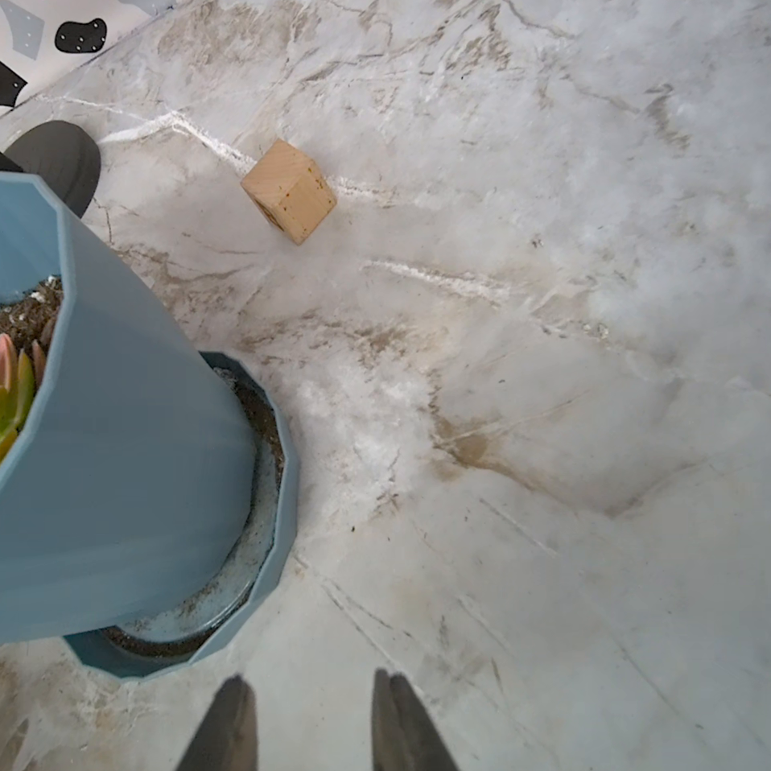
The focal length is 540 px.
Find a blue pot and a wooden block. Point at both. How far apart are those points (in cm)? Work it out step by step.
Blue pot: at (105, 521), depth ≈ 14.8 cm
Wooden block: at (287, 188), depth ≈ 25.4 cm
Offset across the image ≈ 13.0 cm
Depth offset = 25.4 - 14.8 = 10.6 cm
Straight-line distance = sqrt(offset across the image^2 + depth offset^2) = sqrt(13.0^2 + 10.6^2) = 16.8 cm
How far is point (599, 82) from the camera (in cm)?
23.8
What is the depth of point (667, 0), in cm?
23.8
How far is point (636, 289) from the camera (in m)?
0.201
